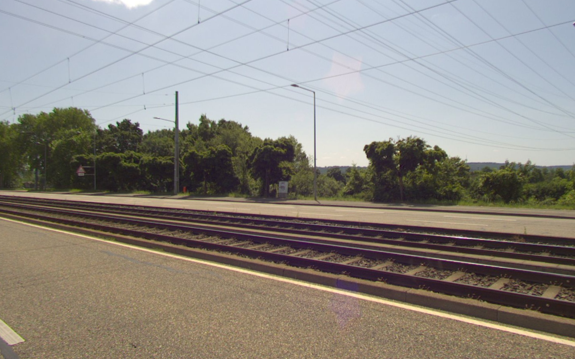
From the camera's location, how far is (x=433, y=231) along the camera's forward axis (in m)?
11.0

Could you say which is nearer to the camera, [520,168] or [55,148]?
[520,168]

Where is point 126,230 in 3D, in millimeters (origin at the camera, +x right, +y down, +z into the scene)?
(-5421, 1657, 13670)

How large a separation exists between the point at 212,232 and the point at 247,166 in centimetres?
2605

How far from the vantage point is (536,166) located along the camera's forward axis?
25216 millimetres

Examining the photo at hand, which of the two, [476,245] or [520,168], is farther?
[520,168]

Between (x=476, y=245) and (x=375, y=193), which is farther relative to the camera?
(x=375, y=193)

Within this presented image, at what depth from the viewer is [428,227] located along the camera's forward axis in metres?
12.4

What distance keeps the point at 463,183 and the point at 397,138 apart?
8.36 m

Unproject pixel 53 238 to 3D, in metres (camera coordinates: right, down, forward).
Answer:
(-6.09, 1.51, 10.62)

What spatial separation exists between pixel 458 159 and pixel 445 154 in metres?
7.20

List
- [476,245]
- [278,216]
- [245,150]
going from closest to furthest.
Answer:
[476,245] → [278,216] → [245,150]

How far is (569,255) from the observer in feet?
26.3

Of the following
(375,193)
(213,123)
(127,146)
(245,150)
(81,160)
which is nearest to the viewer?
(375,193)

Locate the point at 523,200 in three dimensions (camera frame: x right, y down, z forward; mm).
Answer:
(15091, 1333, 25241)

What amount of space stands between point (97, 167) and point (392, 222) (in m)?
56.0

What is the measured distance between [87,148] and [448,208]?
68.0 m

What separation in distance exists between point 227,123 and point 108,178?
21.1 m

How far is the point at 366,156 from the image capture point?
28.4 meters

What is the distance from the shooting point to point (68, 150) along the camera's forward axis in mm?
71588

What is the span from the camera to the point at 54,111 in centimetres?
8041

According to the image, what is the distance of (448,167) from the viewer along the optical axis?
91.7 feet

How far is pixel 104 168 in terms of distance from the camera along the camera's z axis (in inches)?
2192
